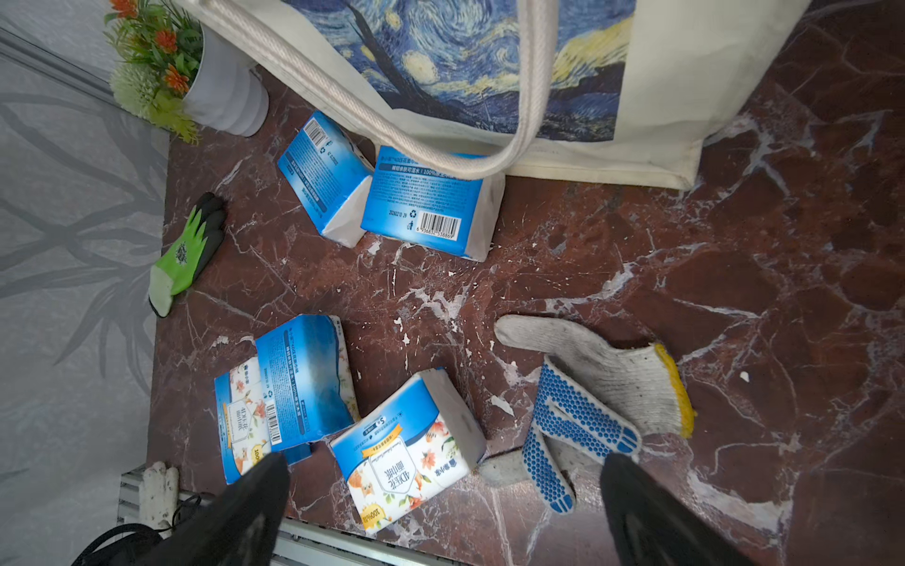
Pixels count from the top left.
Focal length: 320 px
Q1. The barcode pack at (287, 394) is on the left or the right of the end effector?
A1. Left

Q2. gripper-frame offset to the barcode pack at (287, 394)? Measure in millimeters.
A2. Left 180 mm; down 181 mm; forward 211 mm

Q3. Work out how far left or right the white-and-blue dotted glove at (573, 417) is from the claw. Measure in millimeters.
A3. Right 114 mm

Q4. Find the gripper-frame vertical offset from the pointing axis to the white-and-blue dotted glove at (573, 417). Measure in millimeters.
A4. Down 134 mm

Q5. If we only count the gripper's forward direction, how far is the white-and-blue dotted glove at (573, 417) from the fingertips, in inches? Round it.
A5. 6 in

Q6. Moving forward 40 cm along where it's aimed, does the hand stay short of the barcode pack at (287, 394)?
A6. Nope

